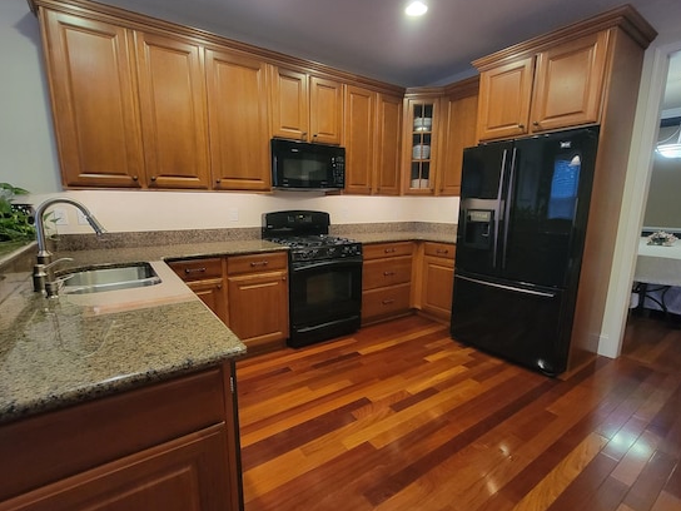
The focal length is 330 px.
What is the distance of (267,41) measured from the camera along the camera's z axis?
111 inches

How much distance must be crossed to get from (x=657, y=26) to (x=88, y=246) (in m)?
4.26

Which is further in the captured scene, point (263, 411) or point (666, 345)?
point (666, 345)

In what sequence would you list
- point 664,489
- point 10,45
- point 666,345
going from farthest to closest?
point 666,345
point 10,45
point 664,489

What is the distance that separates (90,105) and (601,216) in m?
3.54

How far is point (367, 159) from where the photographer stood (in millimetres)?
3346

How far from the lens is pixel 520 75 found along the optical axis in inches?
94.9

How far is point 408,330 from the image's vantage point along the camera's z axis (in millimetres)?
3224

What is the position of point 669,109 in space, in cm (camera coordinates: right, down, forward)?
(518, -230, 515)

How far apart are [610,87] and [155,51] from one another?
296 cm

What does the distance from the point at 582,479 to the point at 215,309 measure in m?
2.28

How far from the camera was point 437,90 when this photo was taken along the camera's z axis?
133 inches

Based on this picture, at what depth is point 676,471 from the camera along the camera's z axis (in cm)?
157

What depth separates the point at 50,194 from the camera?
218 cm

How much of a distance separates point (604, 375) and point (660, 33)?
2.42 m

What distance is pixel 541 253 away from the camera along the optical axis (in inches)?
90.0

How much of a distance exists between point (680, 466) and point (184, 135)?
11.3ft

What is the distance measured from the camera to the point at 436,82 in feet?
12.1

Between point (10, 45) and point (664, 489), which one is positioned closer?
point (664, 489)

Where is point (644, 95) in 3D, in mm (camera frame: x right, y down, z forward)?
(2152, -1134, 2315)

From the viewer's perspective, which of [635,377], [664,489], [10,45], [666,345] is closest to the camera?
[664,489]

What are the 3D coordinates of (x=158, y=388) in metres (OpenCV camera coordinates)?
(-0.42, 0.30, 0.75)

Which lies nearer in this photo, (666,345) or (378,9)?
(378,9)
